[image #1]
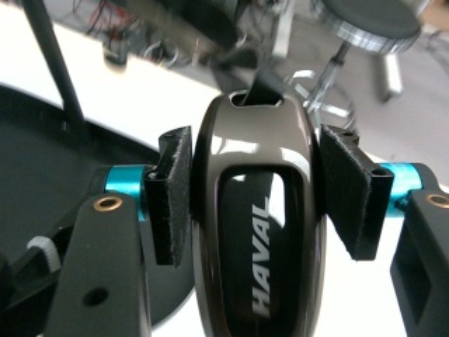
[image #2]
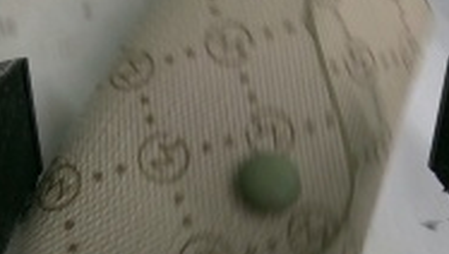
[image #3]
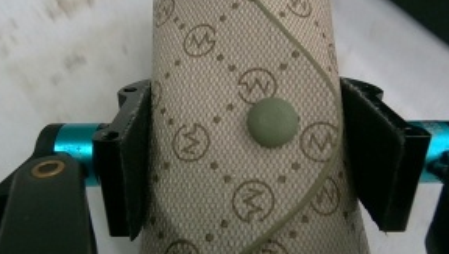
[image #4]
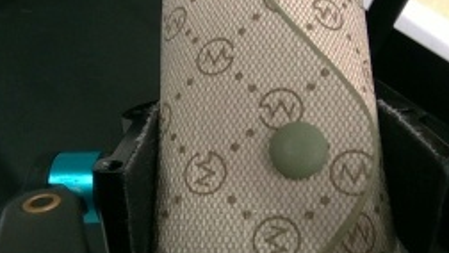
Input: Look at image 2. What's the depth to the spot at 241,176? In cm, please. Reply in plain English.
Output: The depth of the spot at 241,176 is 8.3 cm.
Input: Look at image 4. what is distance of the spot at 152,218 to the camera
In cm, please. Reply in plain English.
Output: The z-distance from the camera to the spot at 152,218 is 8.7 cm.
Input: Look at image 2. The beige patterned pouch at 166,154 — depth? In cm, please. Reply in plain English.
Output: Measured from the camera, the beige patterned pouch at 166,154 is 8.3 cm away.
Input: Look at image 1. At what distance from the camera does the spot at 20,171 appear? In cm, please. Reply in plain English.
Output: The spot at 20,171 appears at a camera distance of 25.9 cm.
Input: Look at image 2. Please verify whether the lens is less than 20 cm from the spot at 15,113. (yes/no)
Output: yes
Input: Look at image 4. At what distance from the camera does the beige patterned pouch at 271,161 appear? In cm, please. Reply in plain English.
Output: The estimated depth of the beige patterned pouch at 271,161 from the camera is 8.2 cm.
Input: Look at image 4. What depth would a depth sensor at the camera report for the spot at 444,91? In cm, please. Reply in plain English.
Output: The z-distance from the camera to the spot at 444,91 is 16.3 cm.
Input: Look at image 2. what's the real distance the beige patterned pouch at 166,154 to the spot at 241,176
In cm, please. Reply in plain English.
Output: The real-world distance between the beige patterned pouch at 166,154 and the spot at 241,176 is approximately 1.2 cm.
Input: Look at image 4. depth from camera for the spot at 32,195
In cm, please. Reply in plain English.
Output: The spot at 32,195 appears at a camera distance of 7.3 cm.
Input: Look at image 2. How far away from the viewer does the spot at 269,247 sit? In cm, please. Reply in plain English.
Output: Measured from the camera, the spot at 269,247 is 8.2 cm away.
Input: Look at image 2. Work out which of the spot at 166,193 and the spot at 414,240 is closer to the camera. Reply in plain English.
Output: Of the spot at 166,193 and the spot at 414,240, the camera is closer to the spot at 166,193.
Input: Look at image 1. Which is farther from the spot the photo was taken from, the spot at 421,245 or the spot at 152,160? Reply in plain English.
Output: Comparing the spot at 152,160 and the spot at 421,245, the more distant object is the spot at 152,160.
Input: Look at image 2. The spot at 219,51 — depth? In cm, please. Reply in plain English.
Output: The estimated depth of the spot at 219,51 from the camera is 8.7 cm.
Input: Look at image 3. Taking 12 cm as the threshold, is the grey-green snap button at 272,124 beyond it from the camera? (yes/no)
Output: no
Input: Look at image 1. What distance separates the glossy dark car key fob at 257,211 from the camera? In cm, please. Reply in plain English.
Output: Seen from the camera, the glossy dark car key fob at 257,211 lies at a depth of 8.9 cm.
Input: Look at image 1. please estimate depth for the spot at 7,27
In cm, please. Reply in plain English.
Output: The spot at 7,27 lies at roughly 35.5 cm from the camera.
